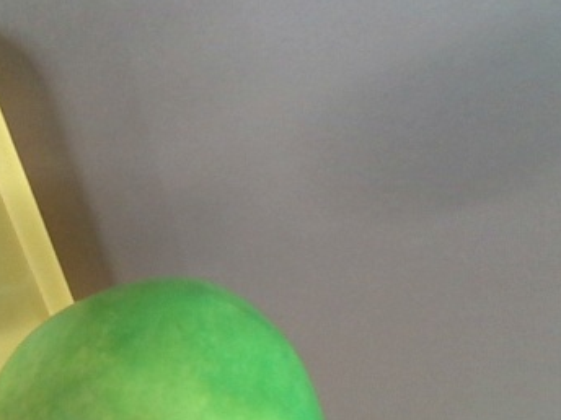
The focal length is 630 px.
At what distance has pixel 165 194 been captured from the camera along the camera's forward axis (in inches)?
12.93

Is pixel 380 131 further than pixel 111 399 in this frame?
Yes

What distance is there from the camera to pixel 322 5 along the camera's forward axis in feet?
0.98

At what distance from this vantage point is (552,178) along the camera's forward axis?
1.180ft

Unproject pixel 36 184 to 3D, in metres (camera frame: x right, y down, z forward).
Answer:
(-0.126, -0.013, 0.315)

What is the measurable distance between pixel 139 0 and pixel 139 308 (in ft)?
0.63

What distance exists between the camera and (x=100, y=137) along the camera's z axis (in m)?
0.31

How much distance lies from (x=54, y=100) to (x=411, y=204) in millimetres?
194

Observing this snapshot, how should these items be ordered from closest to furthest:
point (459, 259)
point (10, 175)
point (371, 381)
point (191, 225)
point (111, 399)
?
point (111, 399) → point (10, 175) → point (191, 225) → point (459, 259) → point (371, 381)

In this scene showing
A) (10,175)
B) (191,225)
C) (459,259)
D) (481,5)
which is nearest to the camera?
(10,175)

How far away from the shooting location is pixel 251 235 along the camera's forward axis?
13.69 inches

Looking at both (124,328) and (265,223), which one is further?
(265,223)

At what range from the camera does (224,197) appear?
33.5cm

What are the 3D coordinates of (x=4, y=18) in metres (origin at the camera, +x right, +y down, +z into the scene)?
(-0.125, -0.087, 0.278)

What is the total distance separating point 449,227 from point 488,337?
0.09m

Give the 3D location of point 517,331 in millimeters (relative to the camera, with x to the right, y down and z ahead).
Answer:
(147, 76, 407)

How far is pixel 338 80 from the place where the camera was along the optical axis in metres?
0.32

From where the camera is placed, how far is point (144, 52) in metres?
0.29

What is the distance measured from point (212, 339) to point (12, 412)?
0.04m

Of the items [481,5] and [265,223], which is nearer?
[481,5]

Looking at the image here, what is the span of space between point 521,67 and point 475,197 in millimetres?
70

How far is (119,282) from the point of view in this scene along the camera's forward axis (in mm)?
347

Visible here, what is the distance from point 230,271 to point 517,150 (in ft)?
0.54
